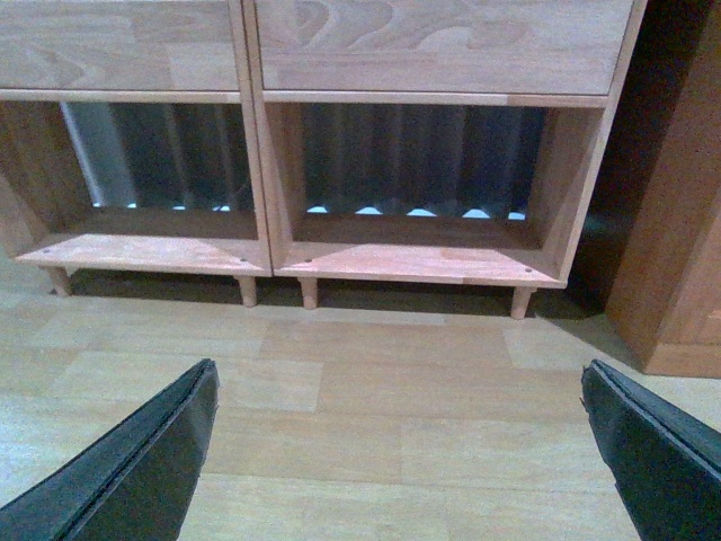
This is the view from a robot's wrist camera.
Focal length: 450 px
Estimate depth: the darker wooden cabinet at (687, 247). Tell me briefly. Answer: 71.5 cm from the camera.
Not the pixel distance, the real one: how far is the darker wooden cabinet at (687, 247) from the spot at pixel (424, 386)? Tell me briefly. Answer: Estimated: 49.2 cm.
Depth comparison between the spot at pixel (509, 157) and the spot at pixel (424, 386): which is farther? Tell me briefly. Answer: Farther: the spot at pixel (509, 157)
